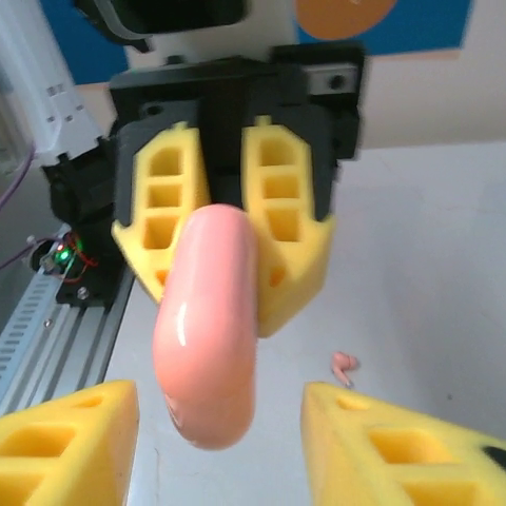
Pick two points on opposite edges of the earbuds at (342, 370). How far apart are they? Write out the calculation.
True size ≈ 2.5 cm
Edges: (340, 380), (347, 354)
Size in the image = √((347 − 340)² + (380 − 354)²) = 27 px
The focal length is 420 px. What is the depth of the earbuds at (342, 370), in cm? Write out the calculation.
Distance from the camera = focal length × true size ÷ size in the image = 420 × 2.5 ÷ 27 = 38.9 cm
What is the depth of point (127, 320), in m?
0.453
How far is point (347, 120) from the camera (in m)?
0.154
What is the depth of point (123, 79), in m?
0.151
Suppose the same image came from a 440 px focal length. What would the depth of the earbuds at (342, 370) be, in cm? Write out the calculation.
Distance from the camera = focal length × true size ÷ size in the image = 440 × 2.5 ÷ 27 = 40.7 cm
